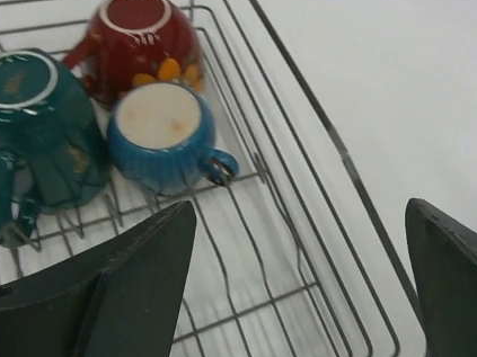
Were the wrist camera rolled upside down about its lens axis, would the teal mug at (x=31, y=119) show up to the left or right of the dark-blue cup at (x=160, y=132)?
right
If the teal mug got shoved away from the red patterned cup at (x=140, y=41), would it move to the right from the camera's view?
no
Suppose the dark-blue cup at (x=160, y=132) gets flicked horizontally so it crosses the whole picture before leaving. Does it go right or left?
right
Suppose the right side of the image were blacked out. Would the red patterned cup at (x=140, y=41) be hidden?
no
